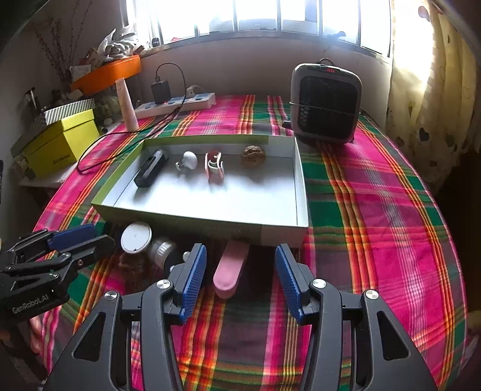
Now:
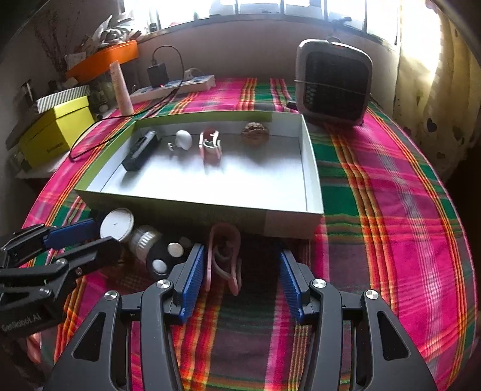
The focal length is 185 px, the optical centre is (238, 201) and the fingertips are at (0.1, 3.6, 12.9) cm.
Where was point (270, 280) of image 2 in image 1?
[266, 281]
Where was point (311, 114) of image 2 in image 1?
[304, 134]
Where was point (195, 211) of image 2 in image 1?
[204, 226]
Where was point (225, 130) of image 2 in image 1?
[227, 151]
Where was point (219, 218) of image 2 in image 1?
[223, 231]
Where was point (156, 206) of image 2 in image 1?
[167, 220]
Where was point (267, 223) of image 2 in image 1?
[263, 235]
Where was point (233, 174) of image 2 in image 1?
[234, 192]
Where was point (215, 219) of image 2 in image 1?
[220, 232]
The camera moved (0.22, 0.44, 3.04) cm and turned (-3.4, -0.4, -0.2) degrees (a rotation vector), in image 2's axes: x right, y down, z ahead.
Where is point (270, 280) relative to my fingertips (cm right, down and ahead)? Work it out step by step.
Same point in image 1: (266, 281)
Lens distortion: too large to triangulate
Depth ~ 12.1 cm
Right of the camera ~ 2.2 cm
Down from the camera ~ 5.5 cm
From the fingertips = (right, down, depth) - fingertips = (2.2, 5.5, 12.1) - (0.1, 3.6, 12.9) = (2.1, 1.9, -0.8) cm
Between the fingers? maybe
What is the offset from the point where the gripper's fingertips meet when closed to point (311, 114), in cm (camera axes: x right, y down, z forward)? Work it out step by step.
Same point in image 1: (304, 134)
Lens distortion: too large to triangulate
Depth ~ 24.7 cm
Right of the camera ~ 11.1 cm
Down from the camera ~ -13.5 cm
From the fingertips = (right, down, depth) - fingertips = (11.1, -13.5, 24.7) - (0.1, 3.6, 12.9) = (11.0, -17.1, 11.8) cm
Between the fingers? no
